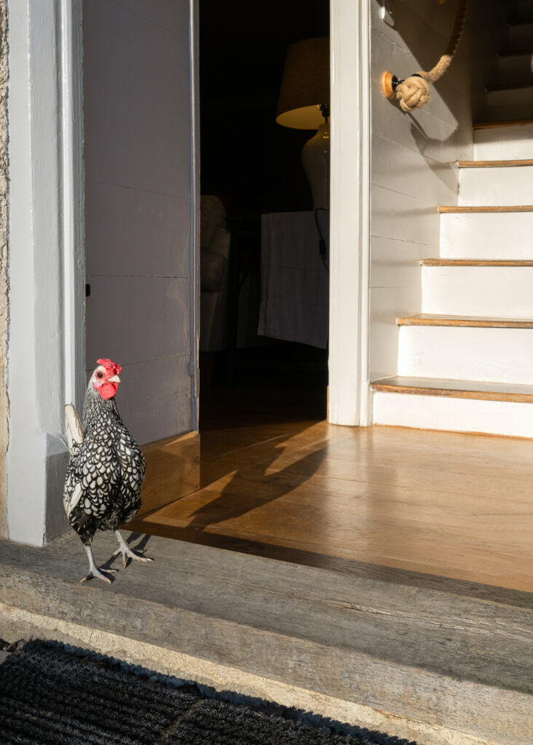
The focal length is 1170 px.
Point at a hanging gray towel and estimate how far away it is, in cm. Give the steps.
Location: (294, 278)
Endpoints: (291, 212), (297, 340)
Size in the image = sqrt((297 - 291)**2 + (340 - 212)**2) = 128 px
Actual size ~ 42.8 cm
Depth = focal length * actual size / size in the image = 1170 * 42.8 / 128 = 391.2 cm
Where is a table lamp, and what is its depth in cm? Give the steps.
Location: (309, 110)
Endpoints: (303, 41), (319, 208)
Size in the image = sqrt((319 - 303)**2 + (208 - 41)**2) = 168 px
Actual size ~ 57.8 cm
Depth = focal length * actual size / size in the image = 1170 * 57.8 / 168 = 402.5 cm
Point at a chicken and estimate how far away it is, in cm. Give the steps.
Location: (101, 468)
Endpoints: (101, 359), (105, 580)
Size in the image = sqrt((105 - 101)**2 + (580 - 359)**2) = 221 px
Actual size ~ 42.0 cm
Depth = focal length * actual size / size in the image = 1170 * 42.0 / 221 = 222.4 cm
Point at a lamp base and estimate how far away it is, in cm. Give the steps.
Location: (318, 166)
Endpoints: (319, 209), (320, 125)
Size in the image = sqrt((320 - 319)**2 + (209 - 125)**2) = 84 px
Actual size ~ 27.8 cm
Depth = focal length * actual size / size in the image = 1170 * 27.8 / 84 = 387.2 cm
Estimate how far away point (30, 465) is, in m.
2.369
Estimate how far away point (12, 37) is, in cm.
233.7
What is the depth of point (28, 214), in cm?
233.6
